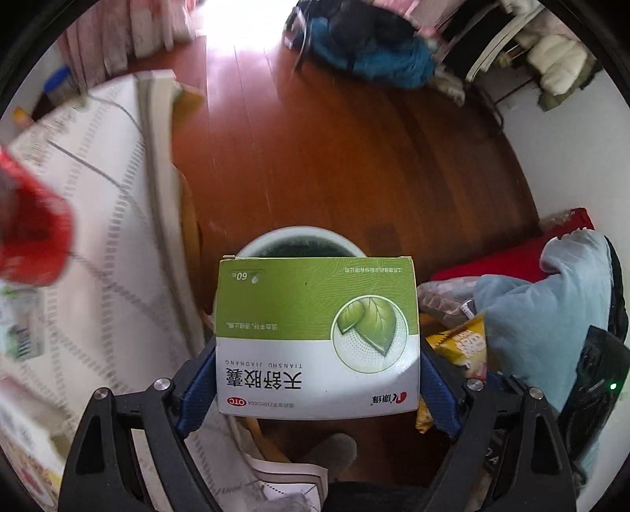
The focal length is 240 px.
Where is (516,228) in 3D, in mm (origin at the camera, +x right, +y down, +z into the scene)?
(1115, -233, 1004)

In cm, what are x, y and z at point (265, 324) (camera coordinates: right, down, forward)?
(-2.1, 2.2, 9.4)

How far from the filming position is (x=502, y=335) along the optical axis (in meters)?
0.243

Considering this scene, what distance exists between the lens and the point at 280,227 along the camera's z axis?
0.575m

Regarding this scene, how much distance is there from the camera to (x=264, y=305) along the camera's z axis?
0.316 feet

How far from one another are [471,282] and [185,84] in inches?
36.97

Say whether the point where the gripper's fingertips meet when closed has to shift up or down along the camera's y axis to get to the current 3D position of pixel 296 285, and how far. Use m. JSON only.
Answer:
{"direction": "up", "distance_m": 0.028}

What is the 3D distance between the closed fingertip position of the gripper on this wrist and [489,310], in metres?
0.275

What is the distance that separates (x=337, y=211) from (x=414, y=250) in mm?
275

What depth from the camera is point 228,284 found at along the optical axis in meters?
0.098

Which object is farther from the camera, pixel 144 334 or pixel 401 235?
pixel 401 235

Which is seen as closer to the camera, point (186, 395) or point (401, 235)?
point (186, 395)

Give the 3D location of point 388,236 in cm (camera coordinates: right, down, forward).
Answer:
(20.7, -9.8, 67.8)

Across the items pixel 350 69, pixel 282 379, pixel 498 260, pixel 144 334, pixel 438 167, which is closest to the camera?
pixel 282 379

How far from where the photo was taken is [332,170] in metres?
0.644

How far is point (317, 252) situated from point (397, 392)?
0.913 ft

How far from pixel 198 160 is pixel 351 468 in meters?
0.976

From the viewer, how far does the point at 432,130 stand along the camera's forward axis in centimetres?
84.7

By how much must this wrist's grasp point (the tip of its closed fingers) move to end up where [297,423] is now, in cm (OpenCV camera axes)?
(-4.9, 35.3, 39.4)

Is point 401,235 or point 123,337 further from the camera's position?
point 401,235

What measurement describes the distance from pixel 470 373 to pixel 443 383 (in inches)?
5.70

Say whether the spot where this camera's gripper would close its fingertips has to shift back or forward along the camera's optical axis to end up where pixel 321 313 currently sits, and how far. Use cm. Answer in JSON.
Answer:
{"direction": "back", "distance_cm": 3.4}

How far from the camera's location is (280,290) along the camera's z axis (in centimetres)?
9.8

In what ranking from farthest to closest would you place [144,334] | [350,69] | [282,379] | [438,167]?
[438,167]
[350,69]
[144,334]
[282,379]

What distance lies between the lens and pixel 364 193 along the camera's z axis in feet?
2.194

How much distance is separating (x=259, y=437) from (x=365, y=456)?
42.4cm

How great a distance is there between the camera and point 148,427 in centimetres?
4.7
